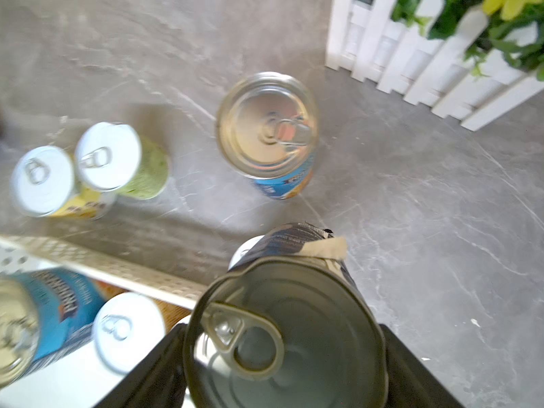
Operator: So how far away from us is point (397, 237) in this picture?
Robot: Maybe 27 centimetres.
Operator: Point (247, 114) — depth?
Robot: Maybe 20 centimetres.
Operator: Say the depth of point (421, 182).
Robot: Somewhere near 28 centimetres.
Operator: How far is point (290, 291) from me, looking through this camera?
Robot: Roughly 8 centimetres from the viewpoint.
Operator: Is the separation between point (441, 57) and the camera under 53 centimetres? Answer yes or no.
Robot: yes
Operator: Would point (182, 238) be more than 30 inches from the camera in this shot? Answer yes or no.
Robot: no
